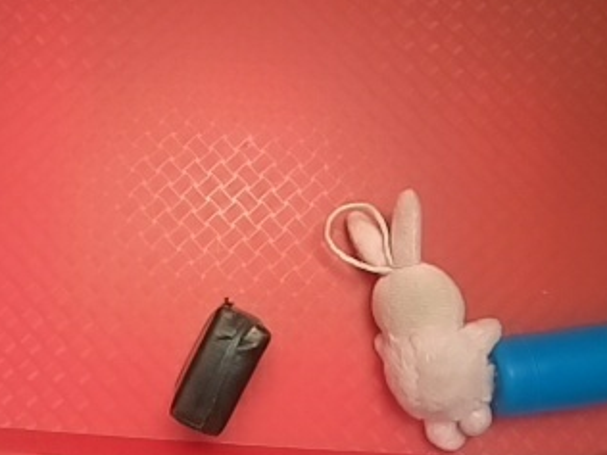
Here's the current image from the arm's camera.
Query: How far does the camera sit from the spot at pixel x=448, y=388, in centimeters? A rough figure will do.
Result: 26 cm, roughly.
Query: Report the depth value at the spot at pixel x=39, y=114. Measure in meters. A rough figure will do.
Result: 0.29 m.
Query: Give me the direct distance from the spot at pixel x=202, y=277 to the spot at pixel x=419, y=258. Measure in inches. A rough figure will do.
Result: About 4 in.
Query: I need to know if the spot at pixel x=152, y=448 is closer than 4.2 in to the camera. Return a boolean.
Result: False
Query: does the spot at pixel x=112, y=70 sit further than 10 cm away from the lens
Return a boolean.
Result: True
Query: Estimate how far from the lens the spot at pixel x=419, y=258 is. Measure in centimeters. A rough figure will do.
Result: It's roughly 30 cm from the lens.
